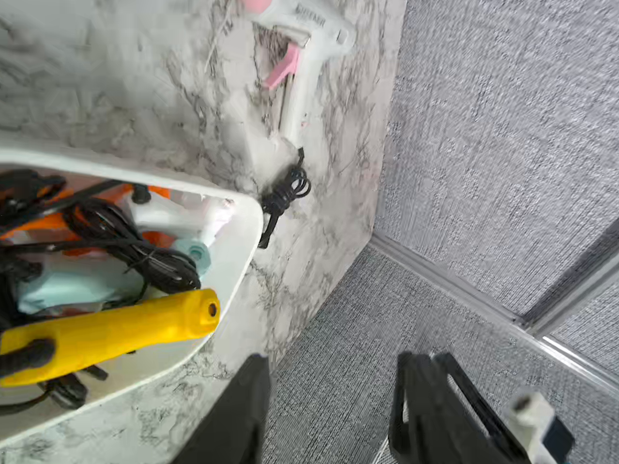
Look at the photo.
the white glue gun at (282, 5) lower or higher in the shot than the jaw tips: higher
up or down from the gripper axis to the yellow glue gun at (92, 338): down
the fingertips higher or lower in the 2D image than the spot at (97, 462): higher
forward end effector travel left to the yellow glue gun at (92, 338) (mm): 45
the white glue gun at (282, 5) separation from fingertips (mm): 239
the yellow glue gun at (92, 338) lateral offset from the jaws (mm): left: 115
